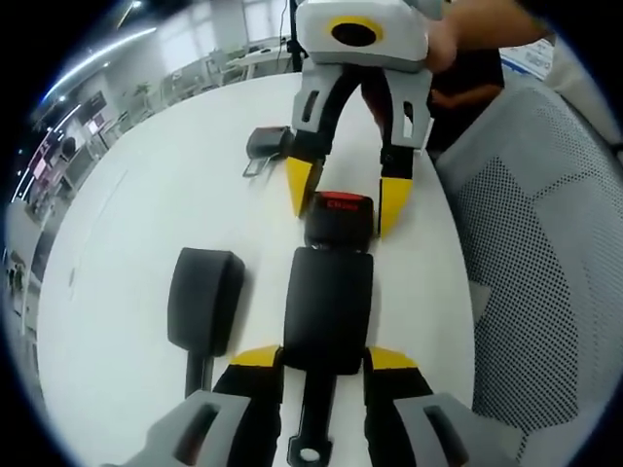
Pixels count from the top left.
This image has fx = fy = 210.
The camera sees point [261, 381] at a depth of 70 mm.
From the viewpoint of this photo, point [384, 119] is 125 mm away.
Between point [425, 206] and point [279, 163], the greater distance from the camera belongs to point [279, 163].
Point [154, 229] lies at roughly 177 mm from the camera.
